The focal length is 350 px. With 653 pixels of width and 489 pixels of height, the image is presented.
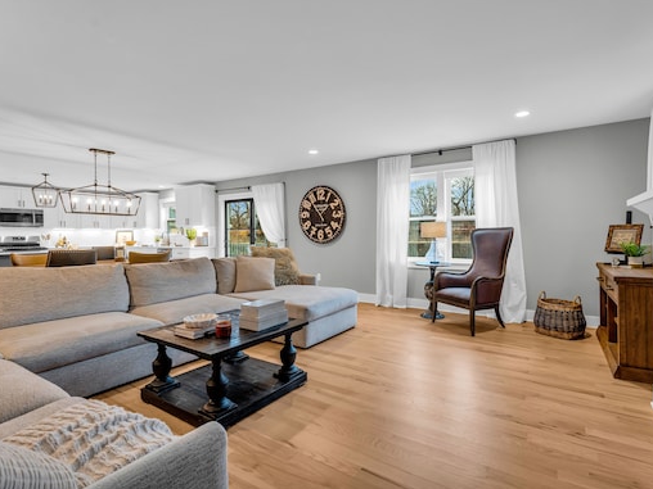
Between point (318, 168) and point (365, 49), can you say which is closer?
point (365, 49)

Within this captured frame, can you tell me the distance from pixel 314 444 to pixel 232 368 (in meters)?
1.13

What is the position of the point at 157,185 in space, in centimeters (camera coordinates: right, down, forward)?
(-371, -132, 800)

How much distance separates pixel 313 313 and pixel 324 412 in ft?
3.91

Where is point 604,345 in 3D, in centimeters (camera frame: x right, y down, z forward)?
(251, 91, 297)

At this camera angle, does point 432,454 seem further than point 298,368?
No

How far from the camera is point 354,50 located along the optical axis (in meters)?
2.19

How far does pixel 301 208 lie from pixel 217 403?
174 inches

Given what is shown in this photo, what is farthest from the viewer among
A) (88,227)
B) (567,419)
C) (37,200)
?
(88,227)

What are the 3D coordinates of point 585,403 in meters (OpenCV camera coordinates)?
(1.64, 1.01, 2.10)

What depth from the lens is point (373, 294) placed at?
17.8 feet

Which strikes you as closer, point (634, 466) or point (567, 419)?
point (634, 466)

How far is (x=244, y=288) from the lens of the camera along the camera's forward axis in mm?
3981

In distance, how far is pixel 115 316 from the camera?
2.84 meters

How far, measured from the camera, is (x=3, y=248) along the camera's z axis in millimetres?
7235

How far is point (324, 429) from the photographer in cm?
198

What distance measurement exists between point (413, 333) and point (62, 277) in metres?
3.20

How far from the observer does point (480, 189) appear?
4276mm

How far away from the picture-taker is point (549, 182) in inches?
154

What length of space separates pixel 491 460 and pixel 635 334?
5.17ft

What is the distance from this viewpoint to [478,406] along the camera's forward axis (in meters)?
2.14

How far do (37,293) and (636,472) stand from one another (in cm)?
378

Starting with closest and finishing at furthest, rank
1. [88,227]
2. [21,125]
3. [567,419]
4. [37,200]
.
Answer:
[567,419] → [21,125] → [37,200] → [88,227]
